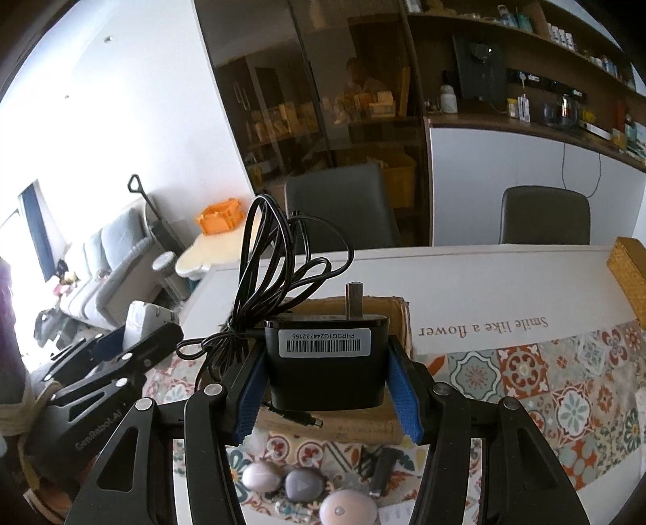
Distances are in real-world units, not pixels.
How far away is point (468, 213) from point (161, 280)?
184.8 cm

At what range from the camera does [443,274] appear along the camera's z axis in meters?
0.50

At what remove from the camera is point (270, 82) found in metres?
0.83

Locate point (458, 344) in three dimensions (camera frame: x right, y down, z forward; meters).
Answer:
(0.225, 0.113, 0.373)

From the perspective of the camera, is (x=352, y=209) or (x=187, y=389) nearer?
(x=187, y=389)

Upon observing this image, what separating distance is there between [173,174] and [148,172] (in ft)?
0.99

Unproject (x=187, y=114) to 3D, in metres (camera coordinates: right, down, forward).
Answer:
(-0.918, -1.084, 1.189)

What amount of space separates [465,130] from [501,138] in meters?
0.16

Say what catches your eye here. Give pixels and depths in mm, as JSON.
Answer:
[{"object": "black plug-in adapter", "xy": [327, 380], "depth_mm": 96}]

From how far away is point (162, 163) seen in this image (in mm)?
1455

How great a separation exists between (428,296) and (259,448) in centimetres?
41.3

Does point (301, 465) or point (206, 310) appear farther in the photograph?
point (206, 310)

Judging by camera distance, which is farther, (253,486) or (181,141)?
(181,141)

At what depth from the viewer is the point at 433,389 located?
2.84 inches

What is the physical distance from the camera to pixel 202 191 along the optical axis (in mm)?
1586

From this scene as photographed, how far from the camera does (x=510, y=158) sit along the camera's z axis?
2.321 feet

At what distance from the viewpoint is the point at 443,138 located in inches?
29.40

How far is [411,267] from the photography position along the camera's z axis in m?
0.54
